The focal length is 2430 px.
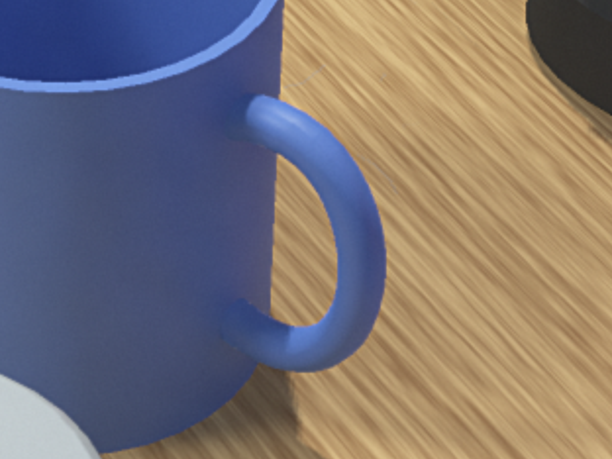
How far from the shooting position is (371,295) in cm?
49.4

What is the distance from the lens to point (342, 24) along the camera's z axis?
654 mm

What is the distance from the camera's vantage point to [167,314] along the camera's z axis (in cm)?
51.1

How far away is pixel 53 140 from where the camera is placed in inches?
18.59

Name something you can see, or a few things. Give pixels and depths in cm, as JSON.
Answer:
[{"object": "mug", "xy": [91, 183], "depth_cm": 48.0}]

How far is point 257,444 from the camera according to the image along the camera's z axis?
53.5 cm
